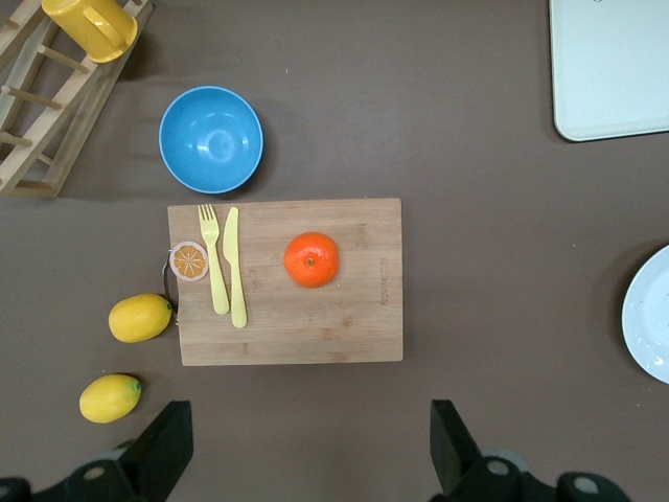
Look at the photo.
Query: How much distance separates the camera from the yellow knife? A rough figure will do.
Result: 570 millimetres.
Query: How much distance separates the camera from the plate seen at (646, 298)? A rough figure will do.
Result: 584 millimetres.
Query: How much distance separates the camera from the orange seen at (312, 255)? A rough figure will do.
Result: 523 millimetres.
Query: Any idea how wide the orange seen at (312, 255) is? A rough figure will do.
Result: 73 millimetres.
